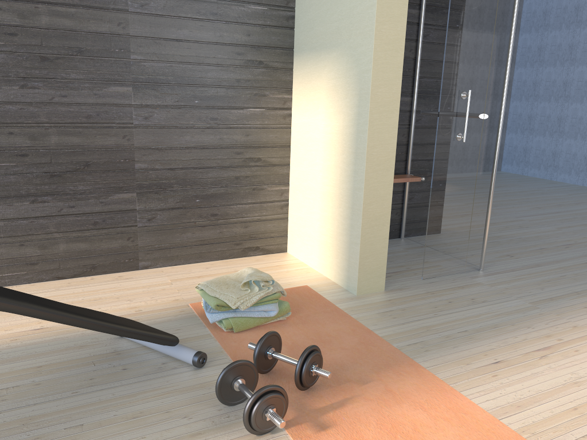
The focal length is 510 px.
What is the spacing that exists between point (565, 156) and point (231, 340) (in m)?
6.68

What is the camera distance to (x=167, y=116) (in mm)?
3050

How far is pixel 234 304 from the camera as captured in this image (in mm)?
2383

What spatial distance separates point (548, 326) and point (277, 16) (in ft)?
7.84

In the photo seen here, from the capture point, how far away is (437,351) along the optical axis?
230 centimetres

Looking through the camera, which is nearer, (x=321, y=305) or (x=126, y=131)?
(x=321, y=305)

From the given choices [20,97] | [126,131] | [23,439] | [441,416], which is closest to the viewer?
[23,439]

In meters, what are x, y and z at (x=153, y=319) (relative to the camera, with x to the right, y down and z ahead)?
(-0.69, 0.49, 2.51)

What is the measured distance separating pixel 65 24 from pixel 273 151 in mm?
1416

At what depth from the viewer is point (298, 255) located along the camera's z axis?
138 inches

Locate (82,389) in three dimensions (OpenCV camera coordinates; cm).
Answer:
(-79, 64, 191)

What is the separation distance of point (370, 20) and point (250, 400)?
193 centimetres

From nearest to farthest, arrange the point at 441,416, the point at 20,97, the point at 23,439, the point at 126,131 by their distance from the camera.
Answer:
the point at 23,439 < the point at 441,416 < the point at 20,97 < the point at 126,131

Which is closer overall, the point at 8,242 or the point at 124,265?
the point at 8,242

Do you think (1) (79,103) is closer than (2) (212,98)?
Yes

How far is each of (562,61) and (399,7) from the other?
19.1 feet

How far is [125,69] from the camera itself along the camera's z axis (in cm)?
288

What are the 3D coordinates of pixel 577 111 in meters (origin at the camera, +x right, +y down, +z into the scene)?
(3.97, -1.52, 7.10)

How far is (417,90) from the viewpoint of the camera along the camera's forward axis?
12.5ft

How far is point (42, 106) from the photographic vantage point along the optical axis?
8.97 ft

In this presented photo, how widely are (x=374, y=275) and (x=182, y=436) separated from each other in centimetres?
156

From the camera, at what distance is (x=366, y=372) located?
6.87 ft

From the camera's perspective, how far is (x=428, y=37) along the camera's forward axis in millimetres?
3673
